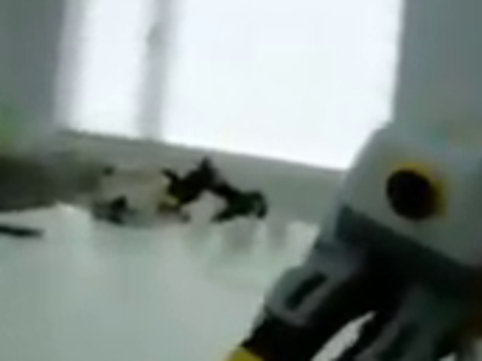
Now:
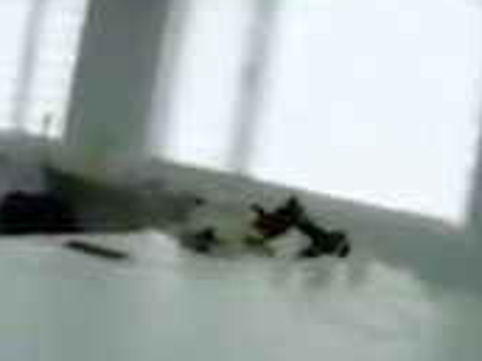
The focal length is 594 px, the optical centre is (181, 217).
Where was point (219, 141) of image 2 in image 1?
[128, 107]
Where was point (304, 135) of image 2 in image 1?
[213, 95]
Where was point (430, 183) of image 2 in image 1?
[344, 136]
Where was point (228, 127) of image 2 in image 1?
[136, 92]
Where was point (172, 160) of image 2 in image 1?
[80, 130]
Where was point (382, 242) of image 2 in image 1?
[300, 199]
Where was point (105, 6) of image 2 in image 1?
out of view
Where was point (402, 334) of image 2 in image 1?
hidden
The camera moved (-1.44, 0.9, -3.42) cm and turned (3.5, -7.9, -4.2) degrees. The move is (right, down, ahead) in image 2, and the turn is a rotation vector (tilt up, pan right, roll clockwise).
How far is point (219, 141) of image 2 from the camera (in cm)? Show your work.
In image 1: (128, 107)
Lens distortion: small
With the camera's turn undone = (128, 107) rotated by (-3.5, 7.9, 4.2) degrees = (217, 144)
Shift in y = 144 − 141 = 3 px, too small to triangulate
Depth ≈ 287.2 cm
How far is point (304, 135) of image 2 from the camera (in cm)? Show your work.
In image 1: (213, 95)
Lens distortion: small
With the camera's turn undone = (213, 95) rotated by (-3.5, 7.9, 4.2) degrees = (303, 136)
Shift in x = 303 − 304 = -1 px, too small to triangulate
Depth ≈ 262.8 cm
